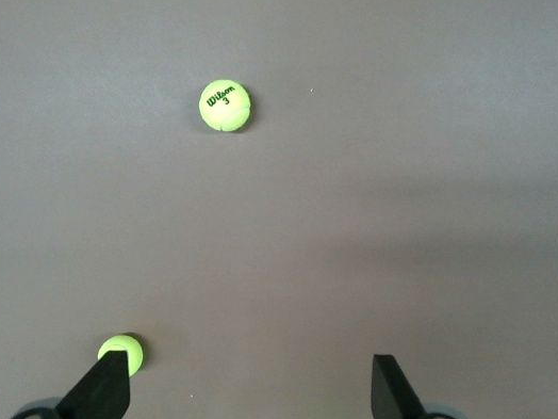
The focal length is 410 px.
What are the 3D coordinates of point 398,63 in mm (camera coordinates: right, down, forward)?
(169, -206, 589)

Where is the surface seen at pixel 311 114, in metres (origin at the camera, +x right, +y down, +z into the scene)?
(0.047, -0.137, 0.603)

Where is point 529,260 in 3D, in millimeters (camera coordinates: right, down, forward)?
(388, 79, 635)

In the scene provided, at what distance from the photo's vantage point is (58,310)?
2.176 feet

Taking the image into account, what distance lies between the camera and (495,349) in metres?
0.661

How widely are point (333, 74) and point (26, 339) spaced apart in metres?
0.650

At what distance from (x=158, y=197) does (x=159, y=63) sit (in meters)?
0.195

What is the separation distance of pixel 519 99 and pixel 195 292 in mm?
562

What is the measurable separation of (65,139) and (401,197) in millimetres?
512

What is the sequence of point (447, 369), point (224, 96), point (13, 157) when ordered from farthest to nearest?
point (447, 369) → point (13, 157) → point (224, 96)

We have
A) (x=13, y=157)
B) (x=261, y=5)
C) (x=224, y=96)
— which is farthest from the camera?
(x=13, y=157)

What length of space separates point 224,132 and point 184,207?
128mm

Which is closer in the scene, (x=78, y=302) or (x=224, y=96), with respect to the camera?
(x=224, y=96)

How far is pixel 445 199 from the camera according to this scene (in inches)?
24.44

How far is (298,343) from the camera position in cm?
66.6

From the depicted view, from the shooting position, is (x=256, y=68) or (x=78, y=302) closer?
(x=256, y=68)

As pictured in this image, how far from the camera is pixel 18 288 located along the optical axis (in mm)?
658

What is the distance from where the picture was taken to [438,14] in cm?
57.6

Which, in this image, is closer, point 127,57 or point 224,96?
point 224,96

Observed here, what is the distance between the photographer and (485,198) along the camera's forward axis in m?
0.619

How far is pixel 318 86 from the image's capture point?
1.956 feet

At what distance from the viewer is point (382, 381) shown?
0.133 meters

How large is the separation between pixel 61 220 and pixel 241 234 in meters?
0.282
